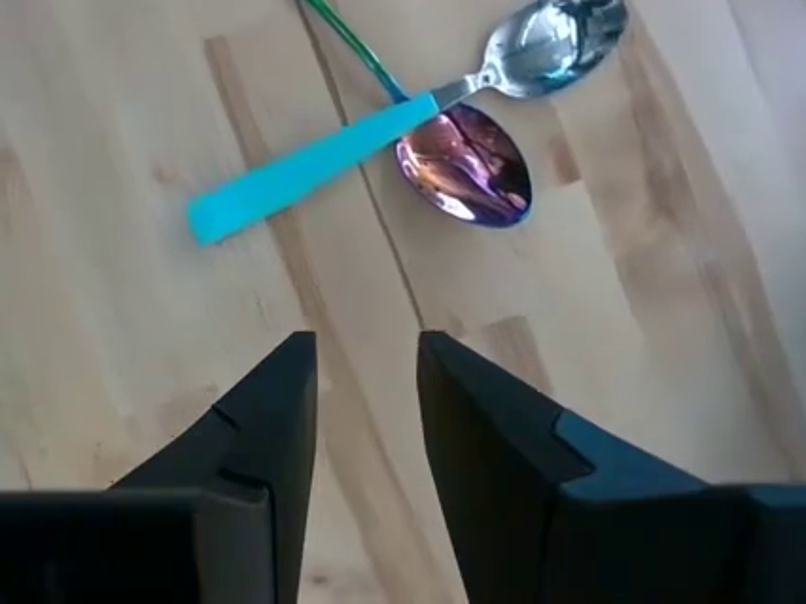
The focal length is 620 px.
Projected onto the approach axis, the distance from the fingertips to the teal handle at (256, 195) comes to 153 mm.
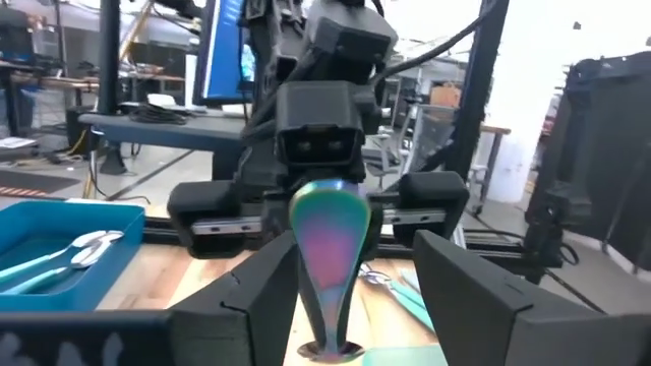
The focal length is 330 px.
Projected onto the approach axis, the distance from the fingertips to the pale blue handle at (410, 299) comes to 310 mm.
